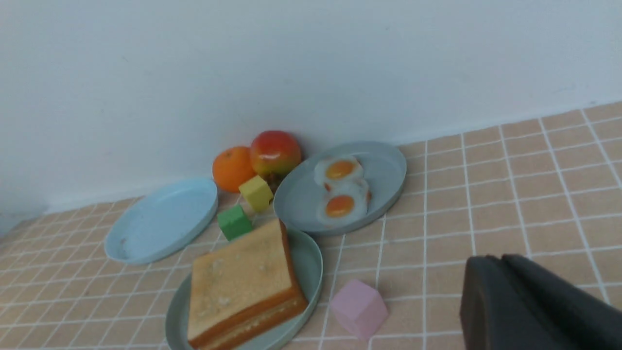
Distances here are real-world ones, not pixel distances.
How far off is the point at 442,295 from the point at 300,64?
1.175 ft

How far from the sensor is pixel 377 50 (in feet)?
1.863

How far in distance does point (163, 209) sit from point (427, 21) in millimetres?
498

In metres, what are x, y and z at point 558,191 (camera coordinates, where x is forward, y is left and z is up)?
(0.462, -0.248, -0.009)

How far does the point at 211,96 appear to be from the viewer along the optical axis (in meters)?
0.668

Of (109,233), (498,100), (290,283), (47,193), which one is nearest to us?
(290,283)

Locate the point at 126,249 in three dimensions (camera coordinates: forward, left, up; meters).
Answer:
(0.667, 0.292, -0.100)

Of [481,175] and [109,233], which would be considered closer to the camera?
[481,175]

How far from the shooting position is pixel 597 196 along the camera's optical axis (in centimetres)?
43.9

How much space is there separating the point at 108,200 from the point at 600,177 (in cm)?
81.1

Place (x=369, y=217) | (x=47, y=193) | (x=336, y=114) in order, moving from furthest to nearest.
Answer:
1. (x=47, y=193)
2. (x=336, y=114)
3. (x=369, y=217)

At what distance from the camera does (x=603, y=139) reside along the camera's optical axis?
0.501 metres

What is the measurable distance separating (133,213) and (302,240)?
36.2 centimetres

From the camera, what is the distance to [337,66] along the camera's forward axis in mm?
593

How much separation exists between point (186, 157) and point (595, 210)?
0.601m

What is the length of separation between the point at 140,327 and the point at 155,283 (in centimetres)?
7.2

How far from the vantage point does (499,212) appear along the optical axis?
0.468 meters

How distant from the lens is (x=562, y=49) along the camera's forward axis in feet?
1.713

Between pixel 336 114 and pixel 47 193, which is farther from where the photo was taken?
pixel 47 193

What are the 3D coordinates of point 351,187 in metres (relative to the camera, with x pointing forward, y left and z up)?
(0.567, -0.040, -0.006)

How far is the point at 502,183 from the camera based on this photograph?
1.648ft

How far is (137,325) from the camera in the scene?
1.740 ft

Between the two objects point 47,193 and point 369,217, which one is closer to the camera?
point 369,217
